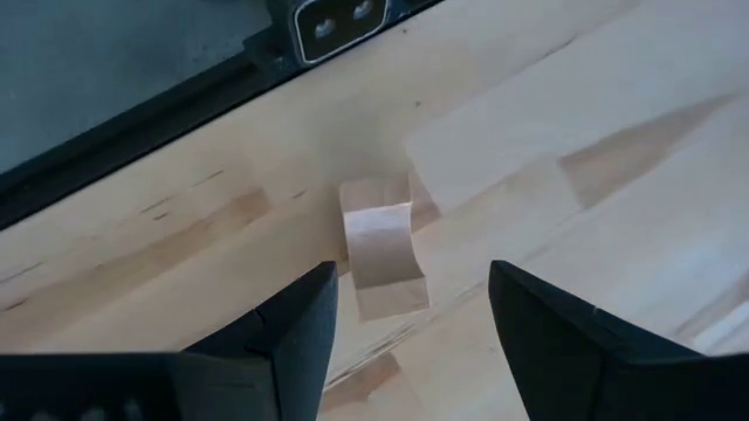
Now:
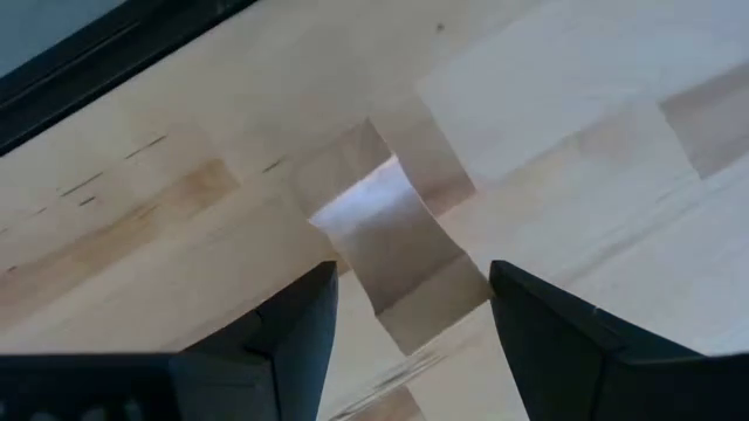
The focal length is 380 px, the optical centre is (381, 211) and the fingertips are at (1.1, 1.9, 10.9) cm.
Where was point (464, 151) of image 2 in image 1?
[433, 188]
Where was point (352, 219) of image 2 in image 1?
[364, 231]
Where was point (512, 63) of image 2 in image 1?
[465, 130]
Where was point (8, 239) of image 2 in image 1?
[97, 243]
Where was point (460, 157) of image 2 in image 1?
[431, 192]
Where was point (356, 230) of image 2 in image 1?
[362, 240]
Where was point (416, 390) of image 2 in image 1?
[398, 355]
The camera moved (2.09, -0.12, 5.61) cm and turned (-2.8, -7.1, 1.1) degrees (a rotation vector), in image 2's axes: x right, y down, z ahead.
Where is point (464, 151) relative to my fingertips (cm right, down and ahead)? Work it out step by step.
Match in image 1: (433, 188)
Lens distortion: small
With the camera's turn undone = (433, 188) rotated by (2.8, 7.1, -1.1) degrees = (482, 167)
Parallax in x = 482 - 464 = 18 px
Pixels from centre = 482 - 381 = 101 px
Depth = (focal length · move right - pixels from centre · move ahead) / parallax = (380 · 2.09 - 101 · 5.61) / 18 = (794.2 - 566.61) / 18 = 227.59 / 18 = 12.6 cm
Right of the camera = (x - centre x) · depth / focal length = (464 - 381) · 12.6 / 380 = 2.8 cm
Down from the camera = (y - centre y) · depth / focal length = (151 - 211) · 12.6 / 380 = -2.0 cm
From the fingertips = (right, down, depth) - fingertips = (2.8, -2.0, 12.6) - (1.1, 1.9, 10.9) = (1.7, -3.9, 1.7) cm
Between the fingers? no
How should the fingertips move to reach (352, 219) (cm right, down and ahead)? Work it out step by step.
Match in image 1: (364, 231)
Lens distortion: small
With the camera's turn undone = (364, 231) rotated by (2.8, 7.1, -1.1) degrees = (411, 212)
Parallax in x = 411 - 352 = 59 px
Pixels from centre = 411 - 381 = 30 px
Depth = (focal length · move right - pixels from centre · move ahead) / parallax = (380 · 2.09 - 30 · 5.61) / 59 = (794.2 - 168.3) / 59 = 625.9 / 59 = 10.6 cm
Right of the camera = (x - centre x) · depth / focal length = (352 - 381) · 10.6 / 380 = -0.8 cm
Down from the camera = (y - centre y) · depth / focal length = (219 - 211) · 10.6 / 380 = 0.2 cm
From the fingertips = (right, down, depth) - fingertips = (-0.8, 0.2, 10.6) - (1.1, 1.9, 10.9) = (-1.9, -1.7, -0.3) cm
Between the fingers? maybe
